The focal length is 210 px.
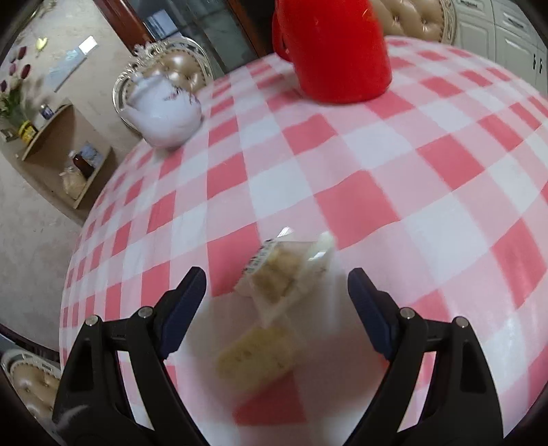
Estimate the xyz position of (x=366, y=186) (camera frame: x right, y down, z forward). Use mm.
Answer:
(73, -22, 159)

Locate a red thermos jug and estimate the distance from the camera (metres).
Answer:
[336, 51], 0.179 metres

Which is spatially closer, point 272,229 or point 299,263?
point 299,263

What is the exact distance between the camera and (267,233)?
0.174m

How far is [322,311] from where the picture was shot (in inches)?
4.90

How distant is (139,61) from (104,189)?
0.722 m

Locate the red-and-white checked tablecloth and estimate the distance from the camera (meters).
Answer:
(360, 205), 0.153 meters

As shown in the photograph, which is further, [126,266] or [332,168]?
[126,266]

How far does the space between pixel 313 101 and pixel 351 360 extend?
0.290m

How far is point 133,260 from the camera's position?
232mm

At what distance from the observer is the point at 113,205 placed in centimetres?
36.8

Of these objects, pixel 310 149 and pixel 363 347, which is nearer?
pixel 363 347

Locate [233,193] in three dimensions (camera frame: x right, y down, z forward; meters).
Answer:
(-0.045, -0.022, 0.217)

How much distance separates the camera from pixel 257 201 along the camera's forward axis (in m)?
0.197

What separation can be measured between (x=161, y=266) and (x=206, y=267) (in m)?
0.069

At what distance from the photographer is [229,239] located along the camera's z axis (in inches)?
7.33

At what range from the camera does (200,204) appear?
0.230 meters

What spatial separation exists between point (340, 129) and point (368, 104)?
60 mm

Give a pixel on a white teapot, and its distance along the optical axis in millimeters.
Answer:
(164,109), 273 millimeters

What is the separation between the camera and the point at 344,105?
0.750 ft
